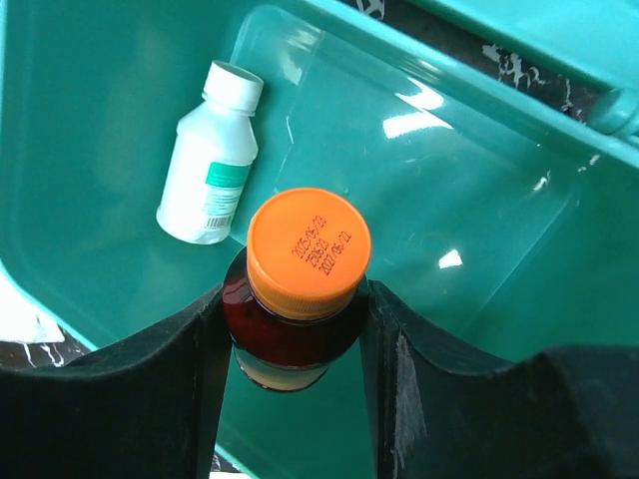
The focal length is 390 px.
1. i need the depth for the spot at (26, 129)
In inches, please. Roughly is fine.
6 in, roughly.
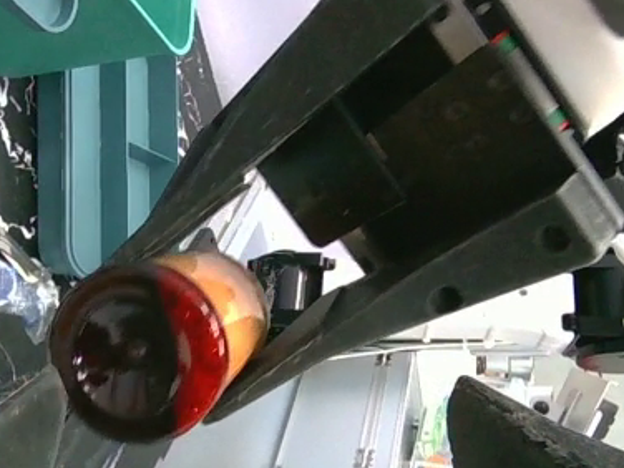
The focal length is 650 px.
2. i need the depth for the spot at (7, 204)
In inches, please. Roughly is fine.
15 in, roughly.
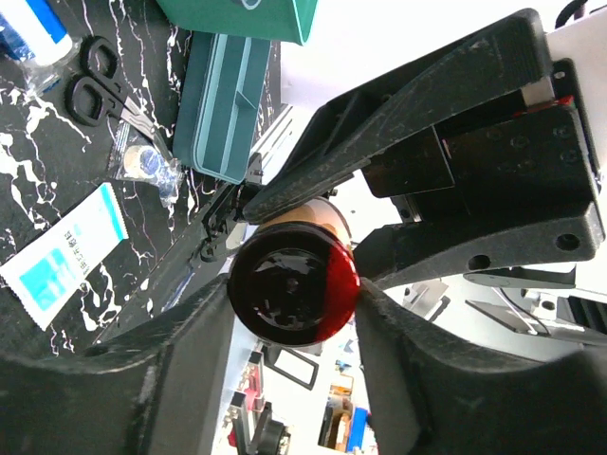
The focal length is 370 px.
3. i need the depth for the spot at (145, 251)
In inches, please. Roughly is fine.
14 in, roughly.
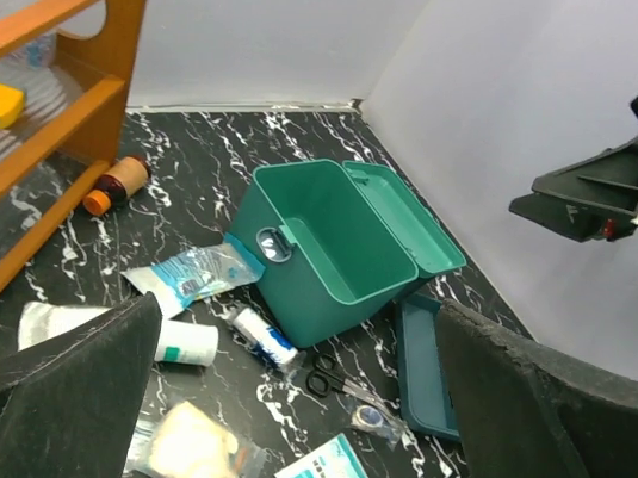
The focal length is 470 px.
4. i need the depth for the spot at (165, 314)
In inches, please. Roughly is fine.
20 in, roughly.
